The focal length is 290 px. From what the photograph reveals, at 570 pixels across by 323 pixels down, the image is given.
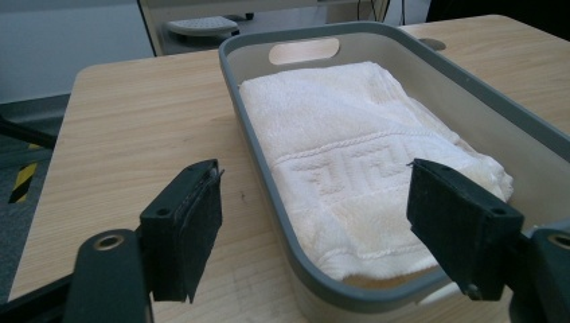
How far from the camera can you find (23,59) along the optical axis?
1107 mm

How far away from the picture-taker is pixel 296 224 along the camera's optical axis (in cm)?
17.1

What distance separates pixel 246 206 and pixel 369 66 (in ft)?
0.650

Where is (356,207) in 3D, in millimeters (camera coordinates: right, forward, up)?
(46, 187, -29)

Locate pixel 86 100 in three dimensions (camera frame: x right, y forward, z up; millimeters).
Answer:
(-245, 358, 76)

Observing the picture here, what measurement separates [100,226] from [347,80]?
0.261 meters

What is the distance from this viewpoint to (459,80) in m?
0.247

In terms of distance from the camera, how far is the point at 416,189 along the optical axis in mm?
97

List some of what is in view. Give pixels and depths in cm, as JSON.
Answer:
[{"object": "towel", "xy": [350, 155], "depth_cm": 20.9}]

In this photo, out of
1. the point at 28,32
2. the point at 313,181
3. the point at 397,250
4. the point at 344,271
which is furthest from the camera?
the point at 28,32

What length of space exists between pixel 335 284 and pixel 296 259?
0.063 feet

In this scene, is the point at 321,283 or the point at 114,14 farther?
the point at 114,14

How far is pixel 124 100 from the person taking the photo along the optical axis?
0.359 meters

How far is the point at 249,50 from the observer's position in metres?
0.297

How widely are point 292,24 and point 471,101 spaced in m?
1.968

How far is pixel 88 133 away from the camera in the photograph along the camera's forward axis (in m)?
0.314

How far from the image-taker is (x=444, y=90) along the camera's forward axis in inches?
10.36

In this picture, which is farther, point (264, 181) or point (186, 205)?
point (264, 181)
